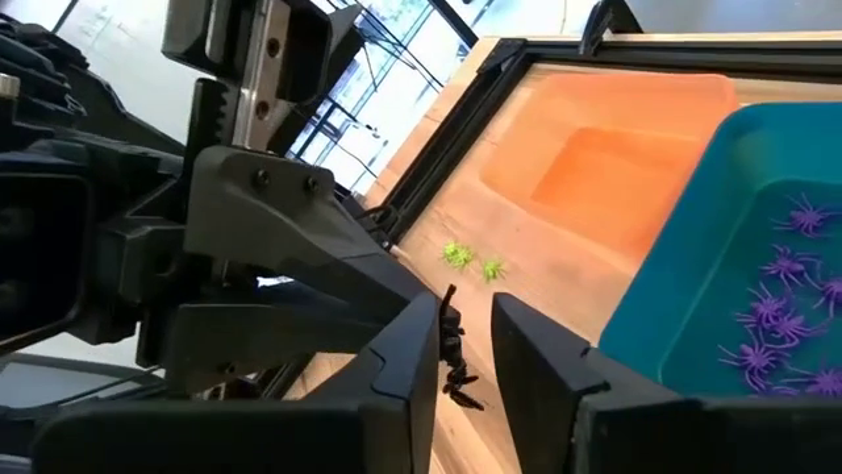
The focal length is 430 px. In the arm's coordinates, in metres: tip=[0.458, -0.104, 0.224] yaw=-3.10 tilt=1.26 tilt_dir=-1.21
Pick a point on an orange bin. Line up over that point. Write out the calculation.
Orange bin: pixel (592, 163)
Spot straight below the gripper: below the image
Error right in the image ≈ -0.003 m
Error up in the image ≈ 0.272 m
Image right, in the arm's axes = (cos(yaw), sin(yaw)) = (cos(-3.10), sin(-3.10)) = (-0.999, -0.042)
Image up, in the arm's axes = (-sin(yaw), cos(yaw)) = (0.042, -0.999)
Move = error right · image right + error up · image up = -0.003 · (-0.999, -0.042) + 0.272 · (0.042, -0.999) = (0.014, -0.272) m
Goal = tip + move = (0.458, -0.104) + (0.014, -0.272) = (0.472, -0.376) m
Distance to move = √(0.014² + (-0.272)²) = 0.272 m
Lined up before the move (within 0.02 m)? 0.272 ≥ 0.02, so no
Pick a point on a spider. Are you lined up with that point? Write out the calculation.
Spider: pixel (787, 267)
Spot straight below the gripper: below the image
Error right in the image ≈ 0.074 m
Error up in the image ≈ 0.102 m
Image right, in the arm's axes = (cos(yaw), sin(yaw)) = (cos(-3.10), sin(-3.10)) = (-0.999, -0.042)
Image up, in the arm's axes = (-sin(yaw), cos(yaw)) = (0.042, -0.999)
Move = error right · image right + error up · image up = 0.074 · (-0.999, -0.042) + 0.102 · (0.042, -0.999) = (-0.070, -0.105) m
Goal = tip + move = (0.458, -0.104) + (-0.070, -0.105) = (0.388, -0.209) m
Distance to move = √((-0.070)² + (-0.105)²) = 0.126 m
Lined up (within 0.02 m)? 0.126 ≥ 0.02, so no
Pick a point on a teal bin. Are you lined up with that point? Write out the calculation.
Teal bin: pixel (770, 162)
Spot straight below the gripper: below the image
Error right in the image ≈ 0.101 m
Error up in the image ≈ 0.162 m
Image right, in the arm's axes = (cos(yaw), sin(yaw)) = (cos(-3.10), sin(-3.10)) = (-0.999, -0.042)
Image up, in the arm's axes = (-sin(yaw), cos(yaw)) = (0.042, -0.999)
Move = error right · image right + error up · image up = 0.101 · (-0.999, -0.042) + 0.162 · (0.042, -0.999) = (-0.094, -0.166) m
Goal = tip + move = (0.458, -0.104) + (-0.094, -0.166) = (0.364, -0.270) m
Distance to move = √((-0.094)² + (-0.166)²) = 0.191 m
Lined up (within 0.02 m)? 0.191 ≥ 0.02, so no
